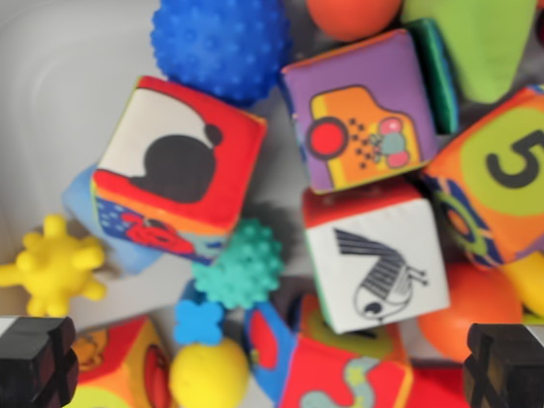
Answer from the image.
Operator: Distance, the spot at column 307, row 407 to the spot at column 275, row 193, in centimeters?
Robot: Close to 15.5 centimeters.
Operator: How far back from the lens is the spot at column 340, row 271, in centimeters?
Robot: It's 31.4 centimeters away.
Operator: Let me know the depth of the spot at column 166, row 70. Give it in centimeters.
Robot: Estimated at 29.6 centimeters.
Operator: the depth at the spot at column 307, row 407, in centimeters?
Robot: Depth: 34.4 centimeters.
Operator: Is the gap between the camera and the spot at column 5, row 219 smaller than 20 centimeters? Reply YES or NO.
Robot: NO.
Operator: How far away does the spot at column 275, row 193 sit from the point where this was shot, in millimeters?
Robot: Roughly 378 millimeters.
